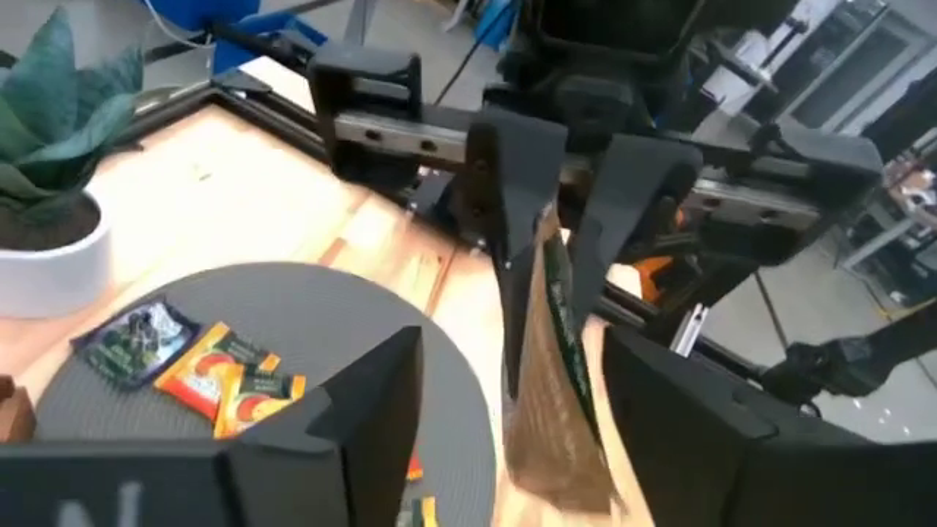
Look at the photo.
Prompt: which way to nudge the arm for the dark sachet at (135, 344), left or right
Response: left

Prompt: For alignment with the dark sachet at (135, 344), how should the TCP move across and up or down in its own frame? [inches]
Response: left by 11.3, down by 5.3

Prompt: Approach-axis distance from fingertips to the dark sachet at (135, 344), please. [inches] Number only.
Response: 9.5

